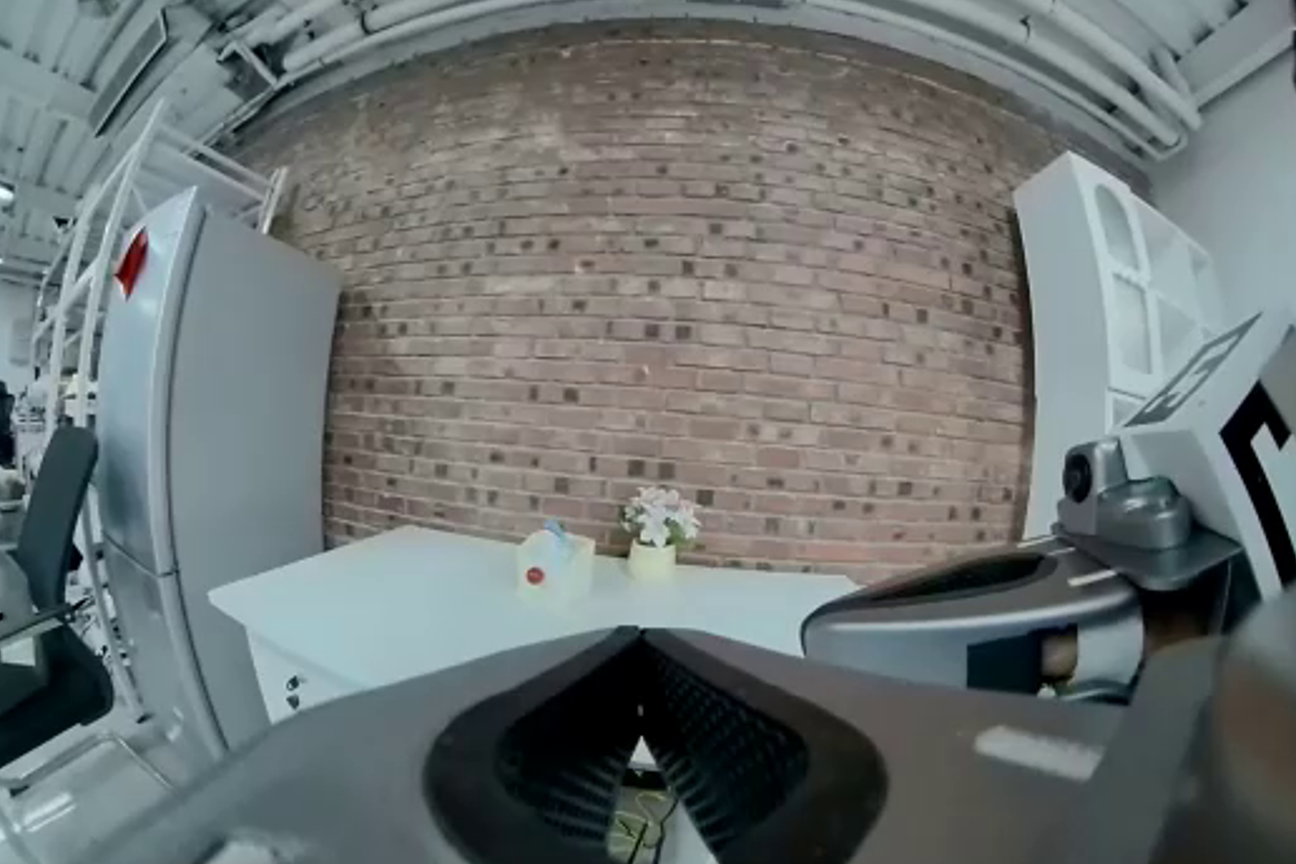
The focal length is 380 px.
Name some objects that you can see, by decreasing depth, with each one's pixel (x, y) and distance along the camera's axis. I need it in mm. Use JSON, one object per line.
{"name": "flower pot", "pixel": [649, 563], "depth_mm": 780}
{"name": "white tissue box", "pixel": [548, 566], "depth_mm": 632}

